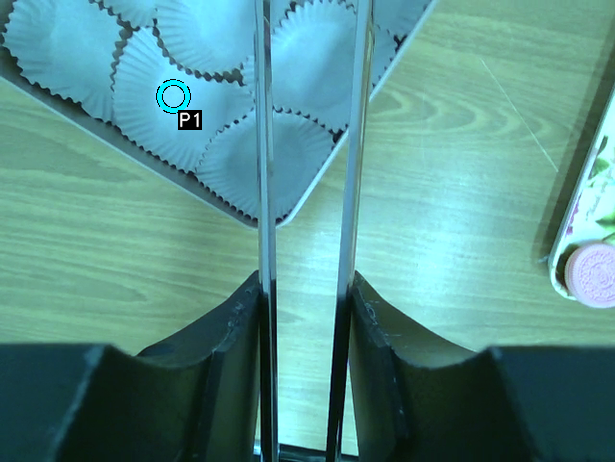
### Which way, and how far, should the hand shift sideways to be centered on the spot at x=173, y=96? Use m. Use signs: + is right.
-0.077

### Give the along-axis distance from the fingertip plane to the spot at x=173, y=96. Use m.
0.116

